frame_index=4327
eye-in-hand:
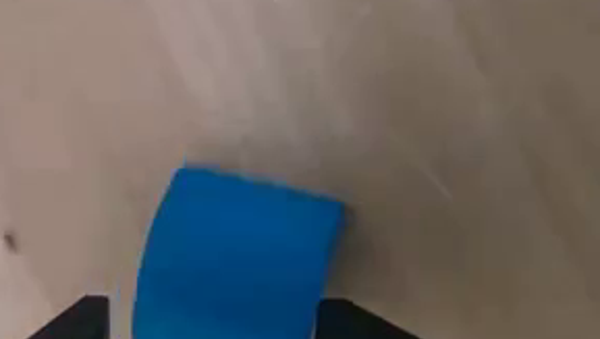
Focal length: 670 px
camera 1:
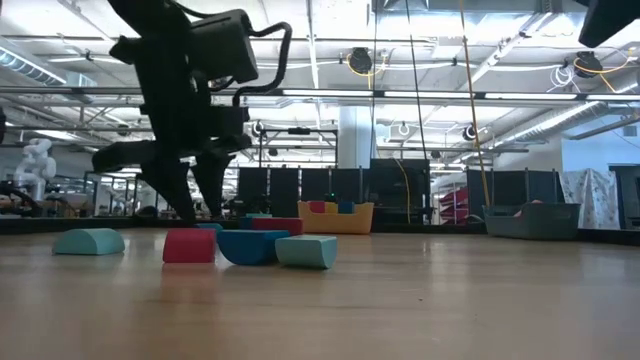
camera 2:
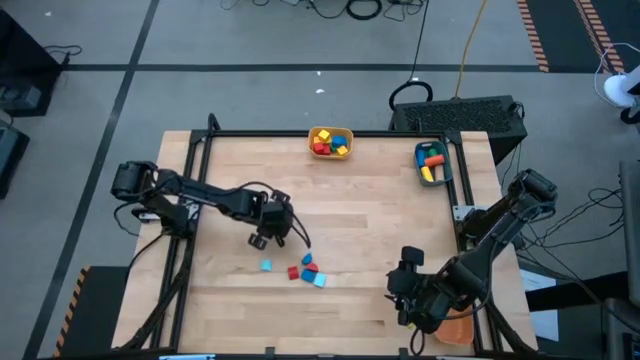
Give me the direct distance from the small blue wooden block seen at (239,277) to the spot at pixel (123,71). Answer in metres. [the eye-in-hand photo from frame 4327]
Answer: 0.046 m
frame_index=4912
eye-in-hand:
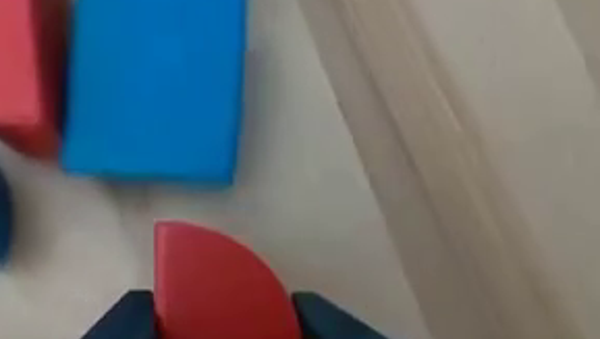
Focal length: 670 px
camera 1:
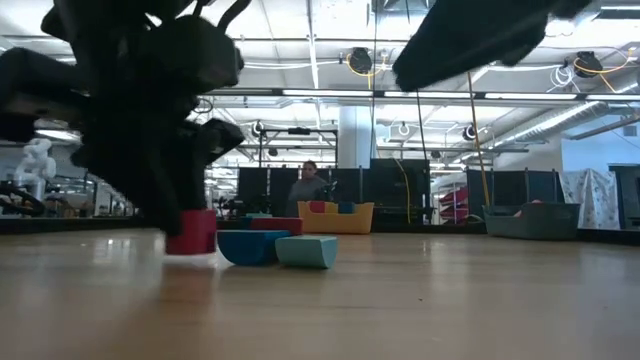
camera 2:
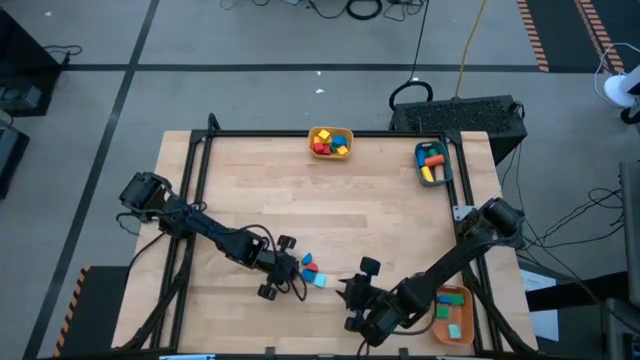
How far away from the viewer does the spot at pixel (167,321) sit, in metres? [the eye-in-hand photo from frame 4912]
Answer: 0.091 m
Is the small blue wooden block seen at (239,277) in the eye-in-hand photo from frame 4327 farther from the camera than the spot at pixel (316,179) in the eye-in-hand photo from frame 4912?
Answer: No
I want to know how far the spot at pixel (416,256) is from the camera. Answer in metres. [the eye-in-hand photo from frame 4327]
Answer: 0.124 m
